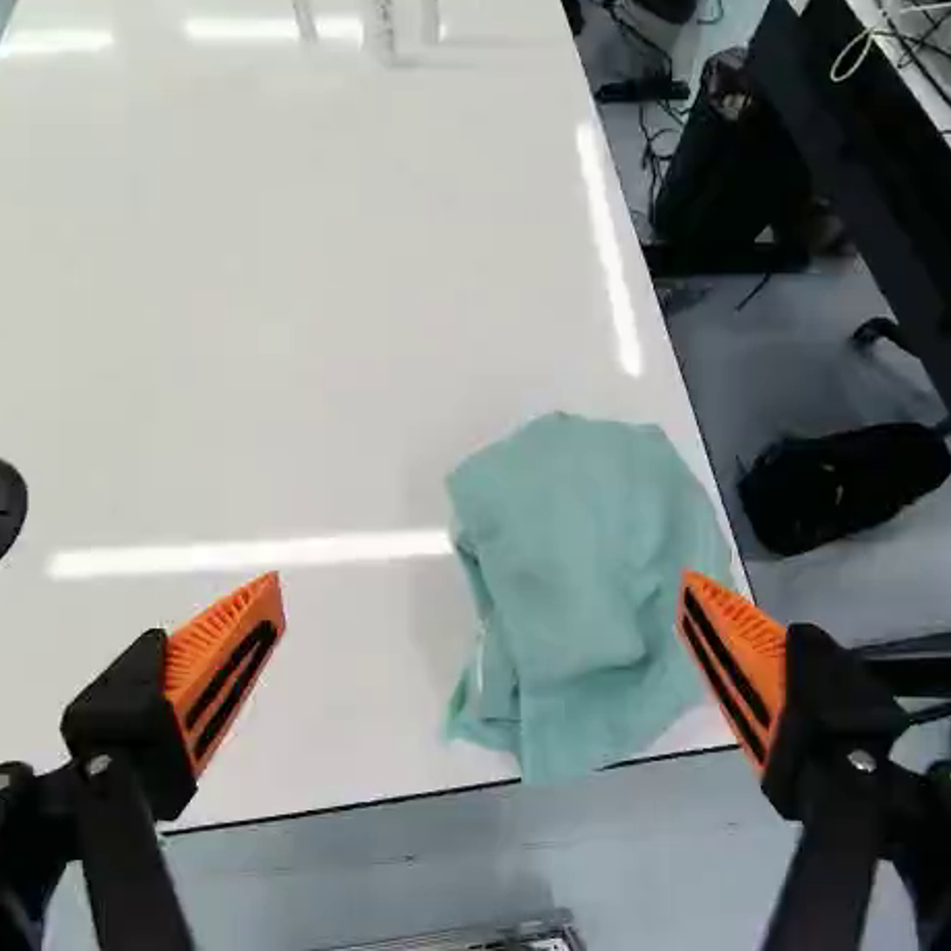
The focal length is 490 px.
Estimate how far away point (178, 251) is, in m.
0.397
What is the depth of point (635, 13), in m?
1.578
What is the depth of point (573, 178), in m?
0.450
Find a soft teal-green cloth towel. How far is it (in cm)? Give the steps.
Pixel: (581, 515)
Edges: (588, 420), (588, 770)
Apparent size = 770 − 420 = 350 px
Actual size ≈ 18.6 cm
Distance from the camera = focal length × actual size ÷ apparent size = 490 × 18.6 ÷ 350 = 26.0 cm
